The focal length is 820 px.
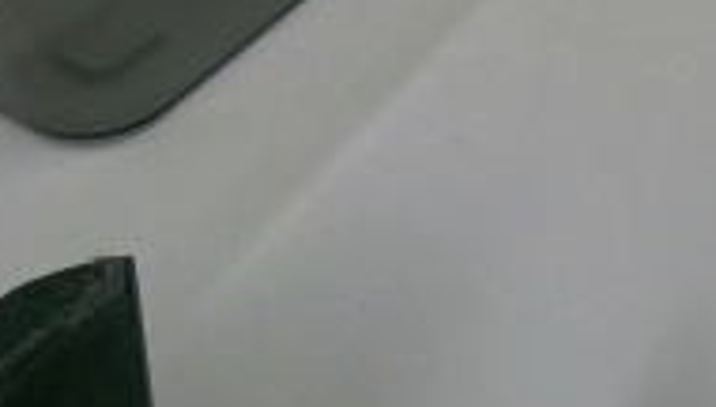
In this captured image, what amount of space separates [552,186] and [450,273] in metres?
0.035

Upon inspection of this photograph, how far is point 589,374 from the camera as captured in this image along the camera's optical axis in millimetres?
158

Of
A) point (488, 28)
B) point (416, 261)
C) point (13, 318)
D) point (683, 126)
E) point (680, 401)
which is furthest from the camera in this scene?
point (488, 28)

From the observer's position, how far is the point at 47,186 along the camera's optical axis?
0.192 m

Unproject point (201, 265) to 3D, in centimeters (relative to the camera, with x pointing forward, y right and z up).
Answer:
(17.8, -3.2, -1.3)

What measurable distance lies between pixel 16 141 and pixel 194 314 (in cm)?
6.6

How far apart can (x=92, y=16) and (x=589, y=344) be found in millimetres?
153

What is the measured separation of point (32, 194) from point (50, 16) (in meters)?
0.059

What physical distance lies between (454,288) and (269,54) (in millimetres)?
85

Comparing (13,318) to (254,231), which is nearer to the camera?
(13,318)

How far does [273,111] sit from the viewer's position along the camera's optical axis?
20.6 centimetres

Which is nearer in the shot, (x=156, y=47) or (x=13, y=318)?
(x=13, y=318)

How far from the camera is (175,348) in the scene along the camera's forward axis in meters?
0.166

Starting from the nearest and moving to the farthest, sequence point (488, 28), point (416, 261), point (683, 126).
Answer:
point (416, 261) < point (683, 126) < point (488, 28)

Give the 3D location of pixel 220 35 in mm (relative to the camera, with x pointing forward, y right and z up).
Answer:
(220, -34, 43)

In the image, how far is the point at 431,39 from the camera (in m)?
0.222

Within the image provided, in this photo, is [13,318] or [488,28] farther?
[488,28]

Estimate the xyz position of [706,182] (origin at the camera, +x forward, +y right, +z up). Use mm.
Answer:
(188, 84, 5)

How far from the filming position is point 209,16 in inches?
8.87

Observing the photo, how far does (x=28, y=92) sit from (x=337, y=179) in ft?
0.253

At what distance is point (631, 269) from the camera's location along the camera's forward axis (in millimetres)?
173

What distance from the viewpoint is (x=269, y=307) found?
6.72 inches

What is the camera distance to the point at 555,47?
0.220 m
